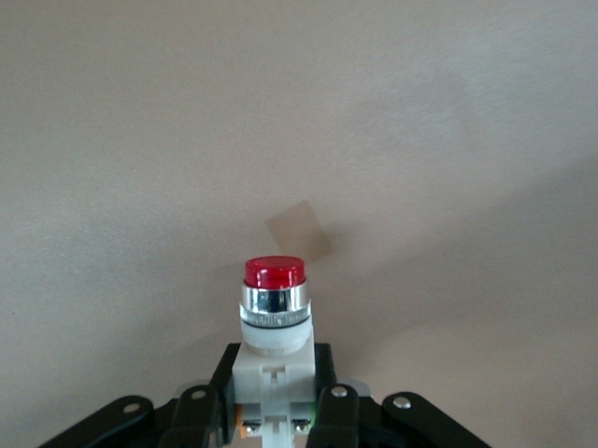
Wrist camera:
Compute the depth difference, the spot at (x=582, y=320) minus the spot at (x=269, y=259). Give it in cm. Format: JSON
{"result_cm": 4}
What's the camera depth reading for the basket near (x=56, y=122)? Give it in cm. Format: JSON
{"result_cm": null}
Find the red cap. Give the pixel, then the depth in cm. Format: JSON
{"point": [275, 273], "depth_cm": 14}
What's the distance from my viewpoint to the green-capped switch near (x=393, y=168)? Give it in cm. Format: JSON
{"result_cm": null}
